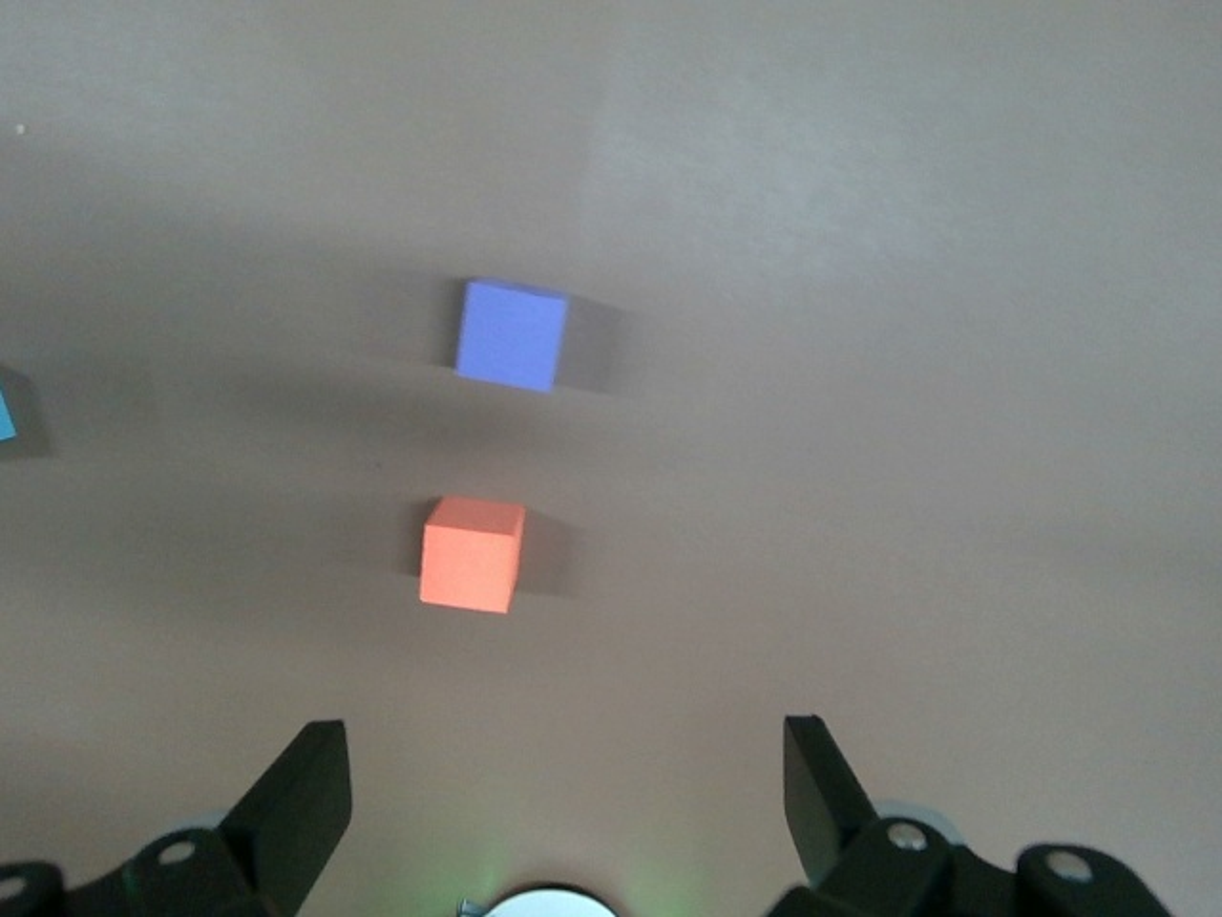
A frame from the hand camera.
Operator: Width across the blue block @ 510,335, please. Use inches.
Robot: 2.4
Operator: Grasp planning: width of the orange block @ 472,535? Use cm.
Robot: 6.6
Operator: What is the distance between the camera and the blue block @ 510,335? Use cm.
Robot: 46.4
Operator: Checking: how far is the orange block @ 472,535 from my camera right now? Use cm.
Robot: 51.3
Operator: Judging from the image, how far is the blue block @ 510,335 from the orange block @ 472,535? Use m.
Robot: 0.143
